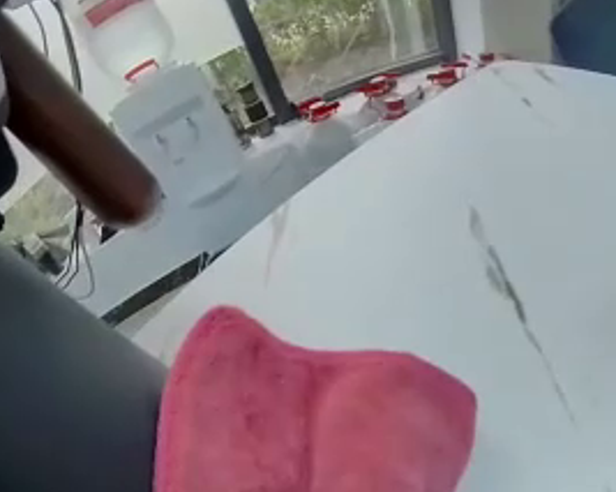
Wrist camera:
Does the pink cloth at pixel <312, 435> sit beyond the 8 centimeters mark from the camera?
Yep
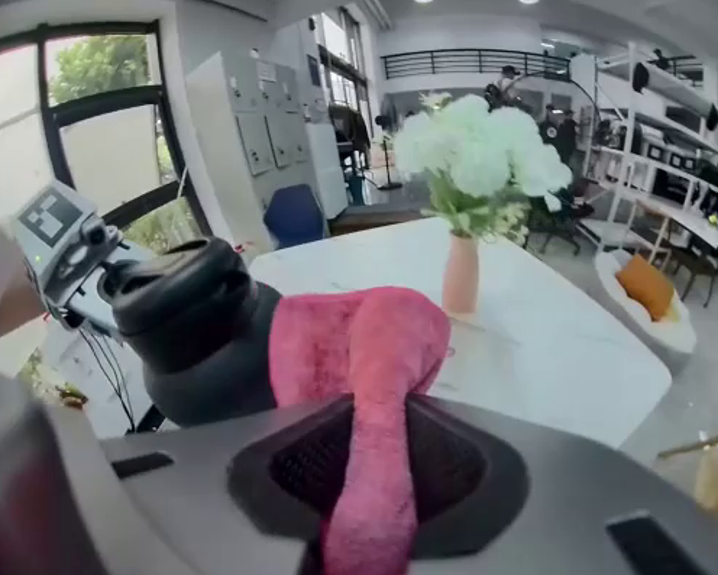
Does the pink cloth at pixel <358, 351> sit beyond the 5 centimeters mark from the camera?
Yep
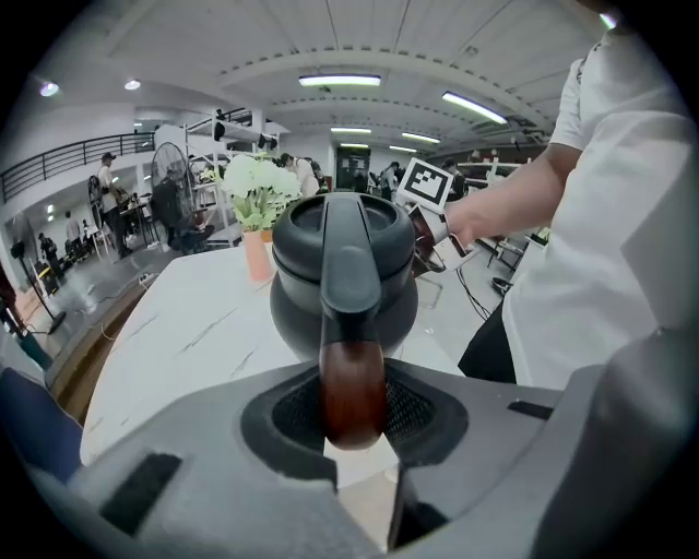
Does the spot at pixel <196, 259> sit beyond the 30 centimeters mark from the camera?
Yep
